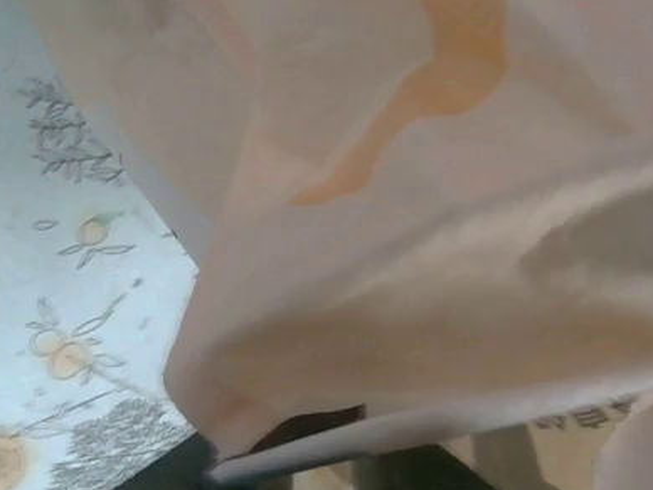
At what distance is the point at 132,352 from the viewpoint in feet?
0.779

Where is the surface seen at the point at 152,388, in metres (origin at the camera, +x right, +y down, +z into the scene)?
(-0.060, 0.049, 0.247)

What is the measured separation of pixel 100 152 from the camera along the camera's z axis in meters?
0.211

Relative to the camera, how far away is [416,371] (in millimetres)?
108

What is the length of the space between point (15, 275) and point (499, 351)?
0.151 meters

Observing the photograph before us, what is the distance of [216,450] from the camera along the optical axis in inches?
3.78

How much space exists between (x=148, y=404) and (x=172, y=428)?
0.015 metres

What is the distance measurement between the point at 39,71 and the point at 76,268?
5.8 cm

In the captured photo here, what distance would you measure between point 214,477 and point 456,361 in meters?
0.041

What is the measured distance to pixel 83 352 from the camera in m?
0.226

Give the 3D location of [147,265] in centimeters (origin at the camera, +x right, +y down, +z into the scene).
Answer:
(-5.7, 0.7, 23.1)

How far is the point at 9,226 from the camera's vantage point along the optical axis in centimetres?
20.1

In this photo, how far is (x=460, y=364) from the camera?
10.8 centimetres

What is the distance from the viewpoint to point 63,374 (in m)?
0.225

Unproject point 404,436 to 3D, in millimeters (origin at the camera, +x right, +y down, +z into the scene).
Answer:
(11, 26, 97)

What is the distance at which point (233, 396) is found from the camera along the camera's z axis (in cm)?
10.9

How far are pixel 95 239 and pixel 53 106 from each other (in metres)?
0.041
